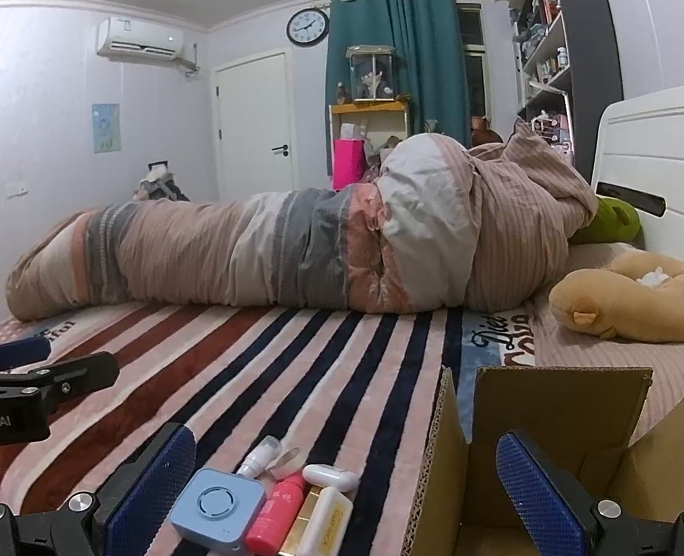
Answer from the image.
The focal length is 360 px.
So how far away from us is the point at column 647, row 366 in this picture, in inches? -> Approximately 11.7 in.
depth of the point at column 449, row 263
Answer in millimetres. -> Approximately 626 mm.
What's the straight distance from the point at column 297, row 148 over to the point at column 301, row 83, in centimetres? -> Approximately 64.9 cm.
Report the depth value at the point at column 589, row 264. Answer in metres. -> Approximately 0.634 m.
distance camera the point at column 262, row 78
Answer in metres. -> Approximately 3.034 m.
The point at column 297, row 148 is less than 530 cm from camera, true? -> Yes.
